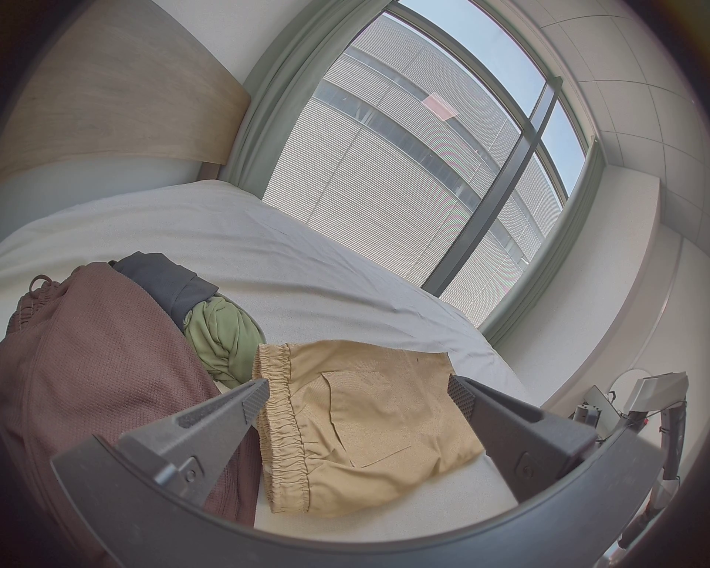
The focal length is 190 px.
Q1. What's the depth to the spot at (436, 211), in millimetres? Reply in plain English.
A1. Estimated at 1241 mm.

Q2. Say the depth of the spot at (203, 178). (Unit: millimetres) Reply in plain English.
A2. 744 mm or so.

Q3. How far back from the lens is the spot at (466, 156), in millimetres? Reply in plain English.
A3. About 1080 mm from the camera.

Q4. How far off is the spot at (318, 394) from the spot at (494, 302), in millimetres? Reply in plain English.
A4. That's roughly 1943 mm.

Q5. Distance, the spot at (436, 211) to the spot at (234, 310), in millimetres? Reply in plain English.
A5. I'd say 1370 mm.

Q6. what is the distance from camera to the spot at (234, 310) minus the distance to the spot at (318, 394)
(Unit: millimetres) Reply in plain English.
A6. Something like 34 mm.

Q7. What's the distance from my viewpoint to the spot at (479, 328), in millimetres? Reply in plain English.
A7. I'd say 1607 mm.

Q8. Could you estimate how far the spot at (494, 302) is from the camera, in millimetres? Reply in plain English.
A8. 1572 mm, roughly.

